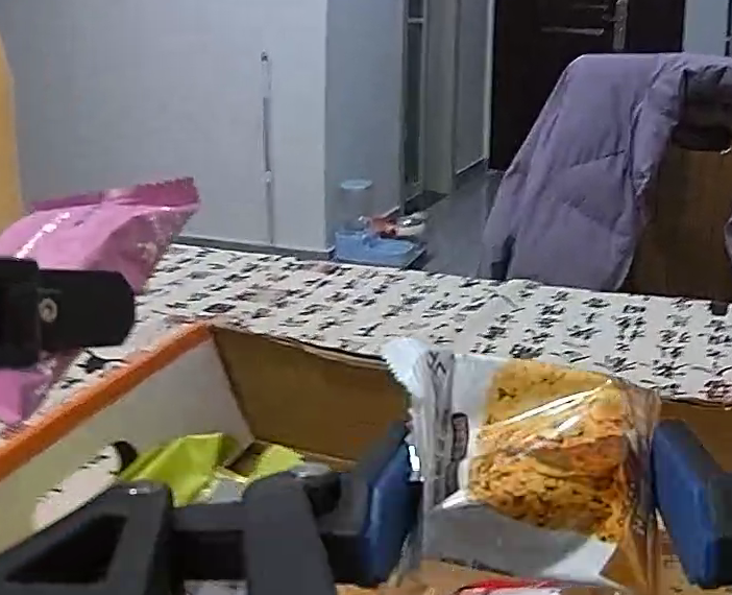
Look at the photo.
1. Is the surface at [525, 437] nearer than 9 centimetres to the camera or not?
no
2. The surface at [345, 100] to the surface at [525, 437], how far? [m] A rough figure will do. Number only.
2.94
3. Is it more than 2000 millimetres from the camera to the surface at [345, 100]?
yes
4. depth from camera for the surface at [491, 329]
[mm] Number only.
557
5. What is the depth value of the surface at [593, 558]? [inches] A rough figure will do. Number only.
5
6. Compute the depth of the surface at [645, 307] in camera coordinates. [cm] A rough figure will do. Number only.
58
